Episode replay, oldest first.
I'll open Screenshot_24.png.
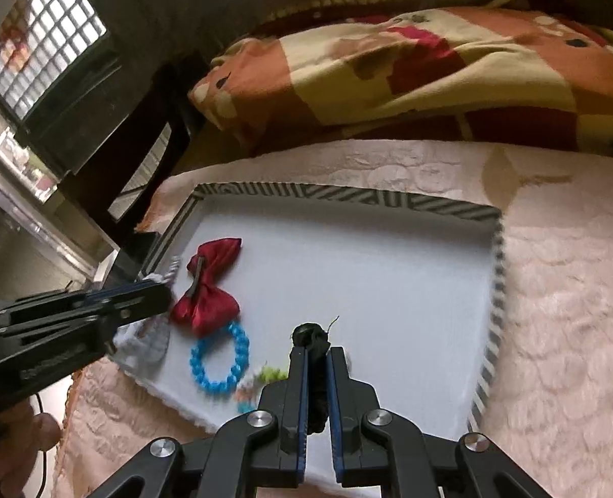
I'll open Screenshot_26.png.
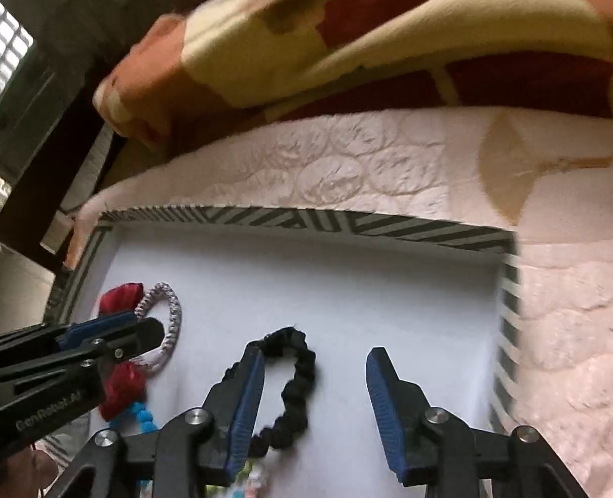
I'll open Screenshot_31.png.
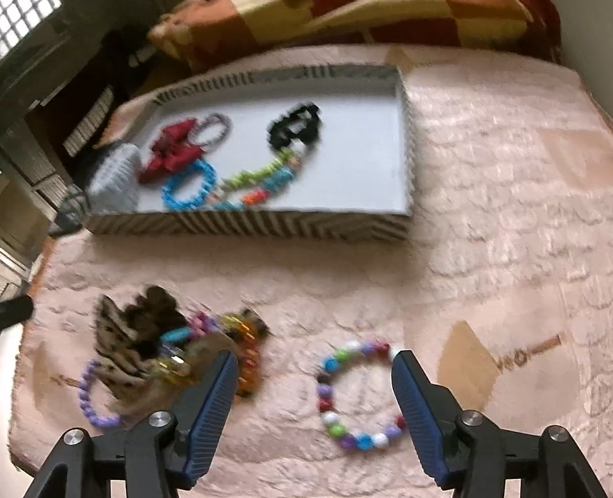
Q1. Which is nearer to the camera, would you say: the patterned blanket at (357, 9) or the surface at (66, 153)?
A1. patterned blanket at (357, 9)

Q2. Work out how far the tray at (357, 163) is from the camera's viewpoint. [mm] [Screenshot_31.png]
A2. 268

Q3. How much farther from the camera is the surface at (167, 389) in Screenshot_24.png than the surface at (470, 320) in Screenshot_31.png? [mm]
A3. 62

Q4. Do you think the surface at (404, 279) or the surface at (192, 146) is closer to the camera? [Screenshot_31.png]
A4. surface at (404, 279)

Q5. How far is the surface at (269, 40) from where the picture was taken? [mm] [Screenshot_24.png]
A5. 445

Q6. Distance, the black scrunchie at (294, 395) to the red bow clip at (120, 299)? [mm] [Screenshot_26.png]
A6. 164

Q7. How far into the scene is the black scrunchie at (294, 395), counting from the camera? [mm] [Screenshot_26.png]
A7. 138

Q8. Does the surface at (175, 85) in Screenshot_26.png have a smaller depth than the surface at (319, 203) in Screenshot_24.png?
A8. yep

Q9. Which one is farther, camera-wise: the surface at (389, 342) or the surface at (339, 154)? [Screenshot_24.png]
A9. surface at (339, 154)

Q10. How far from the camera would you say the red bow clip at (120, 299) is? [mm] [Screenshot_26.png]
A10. 214

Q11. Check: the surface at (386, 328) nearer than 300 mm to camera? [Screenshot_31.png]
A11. yep

